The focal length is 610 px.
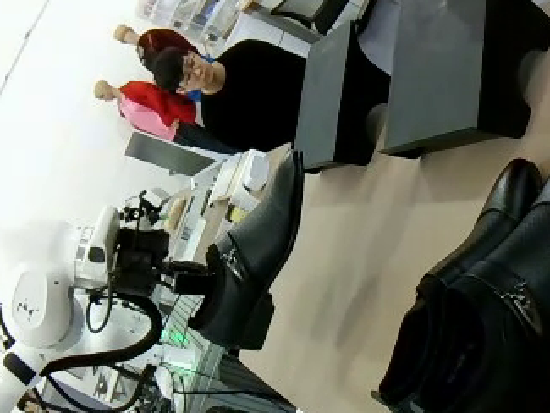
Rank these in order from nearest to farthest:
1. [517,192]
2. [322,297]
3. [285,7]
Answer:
[517,192] < [322,297] < [285,7]

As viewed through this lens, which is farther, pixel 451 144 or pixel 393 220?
pixel 393 220

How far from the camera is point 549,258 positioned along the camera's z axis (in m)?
0.432

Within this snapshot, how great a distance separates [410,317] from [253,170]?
5.980 ft

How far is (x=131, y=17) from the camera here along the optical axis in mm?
5448

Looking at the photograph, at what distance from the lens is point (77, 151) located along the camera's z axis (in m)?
5.242

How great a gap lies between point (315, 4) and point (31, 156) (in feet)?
9.067

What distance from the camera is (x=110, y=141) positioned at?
17.746ft

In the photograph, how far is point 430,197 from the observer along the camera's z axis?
0.760 metres

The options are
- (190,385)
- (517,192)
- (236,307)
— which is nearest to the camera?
(517,192)

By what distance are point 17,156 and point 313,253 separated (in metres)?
4.583

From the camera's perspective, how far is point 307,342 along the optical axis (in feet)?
3.039

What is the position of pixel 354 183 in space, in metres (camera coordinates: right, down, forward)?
(0.131, -0.039, 1.016)

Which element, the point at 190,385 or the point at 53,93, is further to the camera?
the point at 53,93

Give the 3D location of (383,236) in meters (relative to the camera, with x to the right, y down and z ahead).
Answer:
(0.150, 0.041, 0.839)

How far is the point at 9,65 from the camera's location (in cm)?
492.0

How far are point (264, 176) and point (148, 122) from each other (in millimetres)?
3430

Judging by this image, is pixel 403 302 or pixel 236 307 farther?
pixel 236 307

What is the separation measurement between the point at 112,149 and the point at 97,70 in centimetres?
73.5

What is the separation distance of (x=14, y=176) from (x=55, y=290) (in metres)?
4.650

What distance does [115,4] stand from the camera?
5379mm

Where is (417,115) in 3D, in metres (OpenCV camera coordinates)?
(0.170, -0.112, 0.727)

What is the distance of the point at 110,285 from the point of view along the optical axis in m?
0.801
